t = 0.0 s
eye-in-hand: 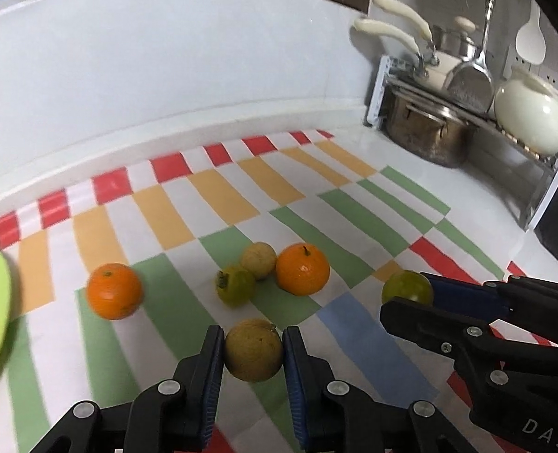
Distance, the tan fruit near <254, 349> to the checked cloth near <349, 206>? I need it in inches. approximately 9.8 inches
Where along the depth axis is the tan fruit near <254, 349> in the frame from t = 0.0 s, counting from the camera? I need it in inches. approximately 4.0 inches
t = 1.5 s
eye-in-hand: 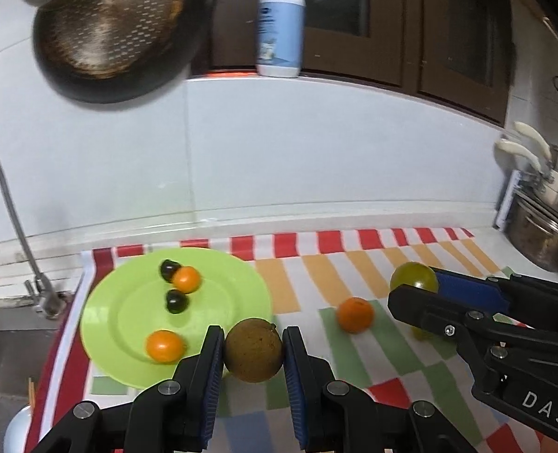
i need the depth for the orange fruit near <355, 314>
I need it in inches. approximately 11.4 inches
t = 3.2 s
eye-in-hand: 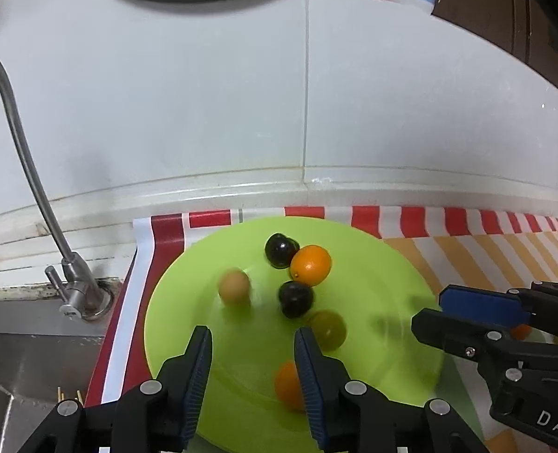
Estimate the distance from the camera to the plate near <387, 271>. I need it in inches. approximately 9.2 inches
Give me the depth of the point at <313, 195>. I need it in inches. approximately 11.6 inches
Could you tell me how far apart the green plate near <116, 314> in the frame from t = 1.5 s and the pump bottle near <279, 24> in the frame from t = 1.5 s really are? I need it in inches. approximately 16.3 inches
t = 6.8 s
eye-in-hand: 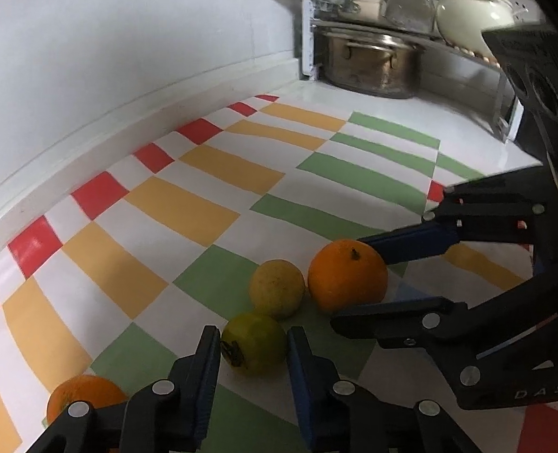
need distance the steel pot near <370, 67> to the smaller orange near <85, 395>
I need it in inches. approximately 20.8 inches
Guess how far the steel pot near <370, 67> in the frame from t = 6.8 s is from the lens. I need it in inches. approximately 16.2 inches
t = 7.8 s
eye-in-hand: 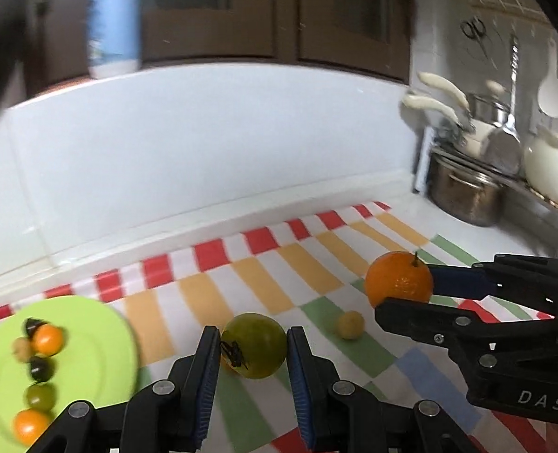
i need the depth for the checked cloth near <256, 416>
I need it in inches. approximately 7.4 inches
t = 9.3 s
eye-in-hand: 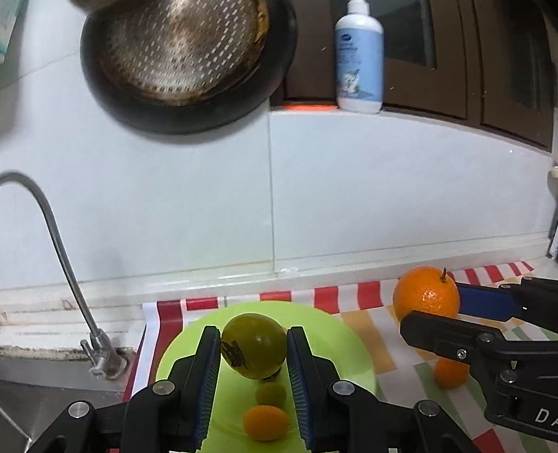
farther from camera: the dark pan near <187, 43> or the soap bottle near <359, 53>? the soap bottle
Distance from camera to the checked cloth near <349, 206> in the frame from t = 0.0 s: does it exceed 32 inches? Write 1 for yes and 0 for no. 0
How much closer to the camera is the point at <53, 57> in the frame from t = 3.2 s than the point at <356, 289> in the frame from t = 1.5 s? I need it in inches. 7.8 inches
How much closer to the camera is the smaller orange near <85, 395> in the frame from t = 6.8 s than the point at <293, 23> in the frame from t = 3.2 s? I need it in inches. 5.0 inches
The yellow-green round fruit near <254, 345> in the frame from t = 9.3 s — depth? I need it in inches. approximately 4.1 inches
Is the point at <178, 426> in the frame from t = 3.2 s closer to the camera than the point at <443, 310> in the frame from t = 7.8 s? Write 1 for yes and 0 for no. 1
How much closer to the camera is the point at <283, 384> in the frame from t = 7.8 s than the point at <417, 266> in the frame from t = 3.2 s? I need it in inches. 1.8 inches
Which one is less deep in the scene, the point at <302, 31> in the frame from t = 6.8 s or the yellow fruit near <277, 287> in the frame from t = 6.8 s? the yellow fruit near <277, 287> in the frame from t = 6.8 s
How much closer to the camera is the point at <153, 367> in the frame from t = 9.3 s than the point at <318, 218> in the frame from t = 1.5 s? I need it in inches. 6.9 inches
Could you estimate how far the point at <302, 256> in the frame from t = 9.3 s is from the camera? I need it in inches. approximately 14.9 inches
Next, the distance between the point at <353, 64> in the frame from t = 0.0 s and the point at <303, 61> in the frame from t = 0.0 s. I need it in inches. approximately 5.3 inches
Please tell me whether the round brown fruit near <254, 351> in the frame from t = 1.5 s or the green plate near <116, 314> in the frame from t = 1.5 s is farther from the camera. the green plate
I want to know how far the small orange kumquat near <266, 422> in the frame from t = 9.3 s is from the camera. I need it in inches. approximately 7.5 inches
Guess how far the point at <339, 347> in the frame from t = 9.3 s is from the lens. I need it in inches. approximately 11.3 inches
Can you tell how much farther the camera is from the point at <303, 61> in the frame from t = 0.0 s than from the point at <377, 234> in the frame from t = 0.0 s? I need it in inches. approximately 4.7 inches
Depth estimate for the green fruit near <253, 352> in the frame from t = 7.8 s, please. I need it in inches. approximately 4.2 inches
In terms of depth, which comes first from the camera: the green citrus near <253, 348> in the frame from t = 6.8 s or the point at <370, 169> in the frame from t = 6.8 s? the green citrus near <253, 348> in the frame from t = 6.8 s
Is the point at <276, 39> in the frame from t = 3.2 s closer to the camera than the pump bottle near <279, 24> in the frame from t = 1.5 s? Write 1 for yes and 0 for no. 1
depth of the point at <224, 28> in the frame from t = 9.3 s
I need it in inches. approximately 8.5 inches
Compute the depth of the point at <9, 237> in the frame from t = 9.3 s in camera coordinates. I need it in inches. approximately 10.9 inches
